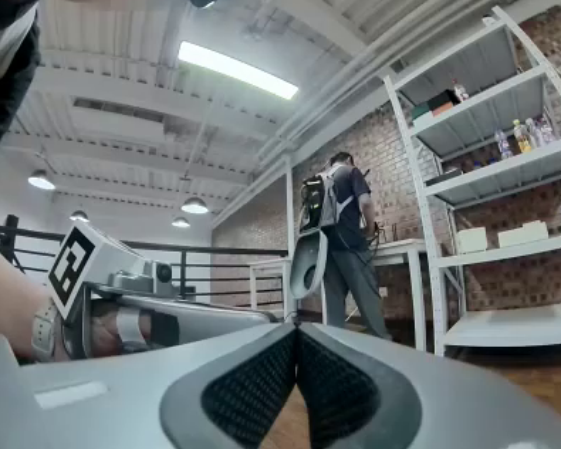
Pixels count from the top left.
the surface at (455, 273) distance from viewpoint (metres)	1.2
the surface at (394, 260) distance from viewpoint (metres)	1.3
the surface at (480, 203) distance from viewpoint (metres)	1.1
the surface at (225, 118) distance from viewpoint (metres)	2.7
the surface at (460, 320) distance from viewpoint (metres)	1.0
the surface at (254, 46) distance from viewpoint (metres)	1.8
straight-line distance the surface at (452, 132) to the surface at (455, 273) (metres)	1.0
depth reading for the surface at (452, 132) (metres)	1.1
